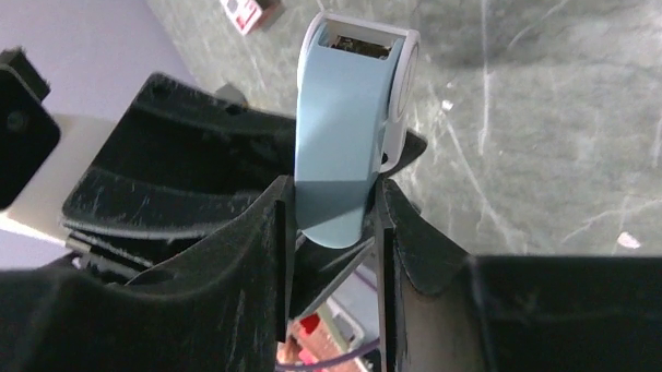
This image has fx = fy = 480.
Q: Okay, and how long is the blue stapler at x=357, y=60?
A: 6.8 centimeters
Q: I'd like the distance from the camera to the blue stapler at x=357, y=60.
A: 11.7 centimeters
